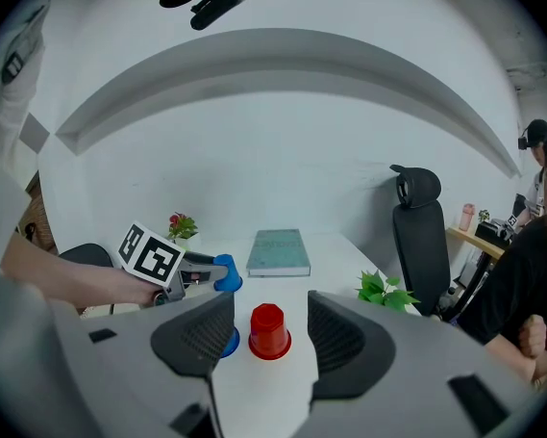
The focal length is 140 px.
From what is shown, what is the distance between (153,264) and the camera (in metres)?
0.160

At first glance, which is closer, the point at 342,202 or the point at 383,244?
the point at 342,202

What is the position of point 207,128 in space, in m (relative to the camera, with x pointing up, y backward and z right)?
(0.340, -0.468, -0.246)

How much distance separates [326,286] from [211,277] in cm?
26.8

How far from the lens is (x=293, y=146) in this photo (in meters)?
0.507

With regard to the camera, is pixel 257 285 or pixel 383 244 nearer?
pixel 257 285

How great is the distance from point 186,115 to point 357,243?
36.24 inches

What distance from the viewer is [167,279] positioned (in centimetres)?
17.4

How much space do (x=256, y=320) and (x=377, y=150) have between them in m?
0.716

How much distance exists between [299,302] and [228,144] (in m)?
0.548

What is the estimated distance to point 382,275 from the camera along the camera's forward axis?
33.8 centimetres

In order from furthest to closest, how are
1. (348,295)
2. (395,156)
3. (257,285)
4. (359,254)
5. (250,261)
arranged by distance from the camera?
(395,156)
(359,254)
(250,261)
(257,285)
(348,295)

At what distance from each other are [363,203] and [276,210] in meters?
0.387

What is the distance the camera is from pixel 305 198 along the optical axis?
0.570 metres

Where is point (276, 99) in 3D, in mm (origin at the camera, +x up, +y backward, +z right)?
(435, -448, 13)

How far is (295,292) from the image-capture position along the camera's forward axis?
0.322 metres

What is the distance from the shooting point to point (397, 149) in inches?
20.09

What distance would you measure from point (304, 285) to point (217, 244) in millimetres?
376

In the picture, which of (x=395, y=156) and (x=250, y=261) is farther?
(x=395, y=156)

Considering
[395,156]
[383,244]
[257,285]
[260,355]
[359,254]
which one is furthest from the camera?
[383,244]

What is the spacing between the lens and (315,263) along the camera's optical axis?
42.3 cm

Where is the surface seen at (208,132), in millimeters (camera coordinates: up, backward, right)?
(326, -473, -243)

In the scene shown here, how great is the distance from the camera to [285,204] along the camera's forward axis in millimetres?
574
